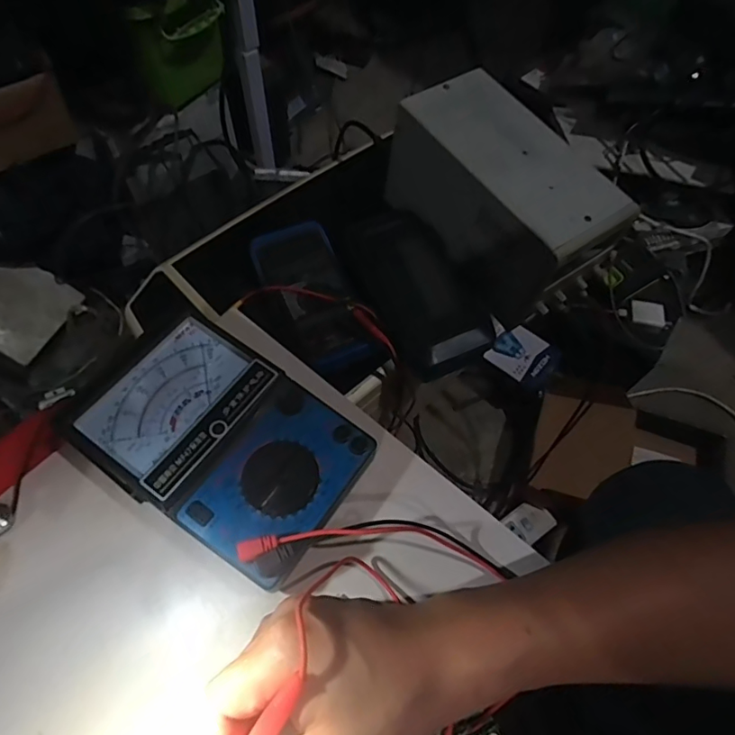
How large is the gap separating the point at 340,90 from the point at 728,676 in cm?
146.1

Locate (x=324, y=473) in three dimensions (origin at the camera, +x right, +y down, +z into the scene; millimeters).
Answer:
(-26, 65, 311)

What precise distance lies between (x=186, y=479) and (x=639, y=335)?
0.73 m

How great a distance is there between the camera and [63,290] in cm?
82.1

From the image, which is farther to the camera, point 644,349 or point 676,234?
point 676,234

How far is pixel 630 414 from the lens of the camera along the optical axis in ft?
2.66

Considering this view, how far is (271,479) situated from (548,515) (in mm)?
583

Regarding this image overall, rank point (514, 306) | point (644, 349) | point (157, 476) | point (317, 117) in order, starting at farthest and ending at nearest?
point (317, 117) → point (644, 349) → point (514, 306) → point (157, 476)

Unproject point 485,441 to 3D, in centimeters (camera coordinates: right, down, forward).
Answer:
(20.1, 12.6, 86.2)

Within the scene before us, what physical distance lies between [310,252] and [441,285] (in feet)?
0.52

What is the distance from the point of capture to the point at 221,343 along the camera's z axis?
1.150 ft

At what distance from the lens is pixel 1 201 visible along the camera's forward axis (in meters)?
0.73

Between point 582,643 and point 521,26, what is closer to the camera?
point 582,643

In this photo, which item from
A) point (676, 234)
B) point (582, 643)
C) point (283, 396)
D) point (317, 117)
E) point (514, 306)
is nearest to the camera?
point (582, 643)

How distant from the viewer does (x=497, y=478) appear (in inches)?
32.79

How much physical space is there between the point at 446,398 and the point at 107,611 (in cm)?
66.6

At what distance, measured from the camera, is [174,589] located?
0.32 meters

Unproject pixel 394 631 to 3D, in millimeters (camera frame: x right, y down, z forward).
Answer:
(12, 119, 229)

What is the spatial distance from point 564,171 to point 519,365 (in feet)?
1.19

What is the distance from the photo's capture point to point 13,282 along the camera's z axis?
0.79 m

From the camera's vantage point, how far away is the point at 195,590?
0.32m

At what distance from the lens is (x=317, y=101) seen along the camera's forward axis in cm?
132.3

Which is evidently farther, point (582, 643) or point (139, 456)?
point (139, 456)
